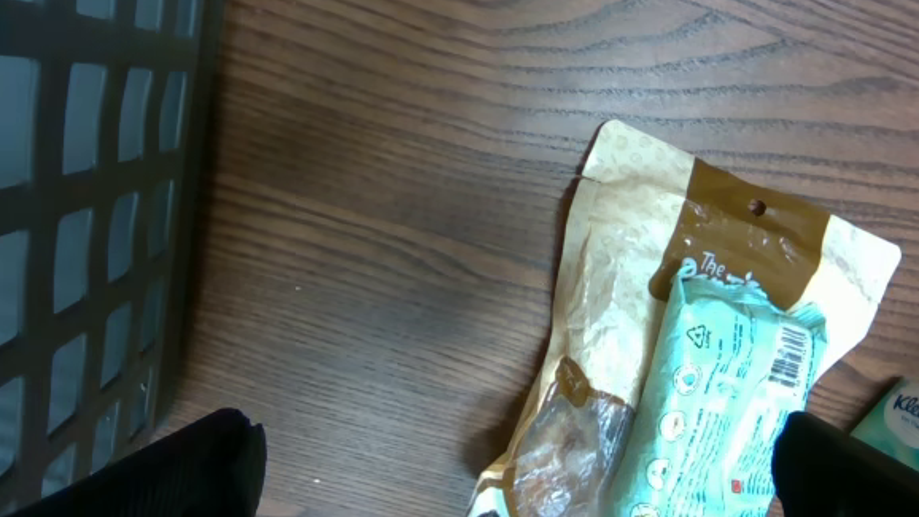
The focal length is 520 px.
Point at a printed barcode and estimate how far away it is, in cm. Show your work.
Location: (794, 342)
Opposite edges: (782, 383), (796, 330)
Size in pixels = √((796 - 782)² + (383 - 330)²) = 55 px
True size ≈ 2.3 cm
Distance = focal length × true size / size in pixels = 520 × 2.3 / 55 = 21.7 cm
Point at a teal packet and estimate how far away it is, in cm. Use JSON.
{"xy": [741, 350], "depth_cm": 20.6}
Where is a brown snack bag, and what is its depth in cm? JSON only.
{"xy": [666, 215], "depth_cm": 21.4}
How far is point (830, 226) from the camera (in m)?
0.23
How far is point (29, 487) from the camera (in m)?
0.14
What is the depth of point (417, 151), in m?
0.22
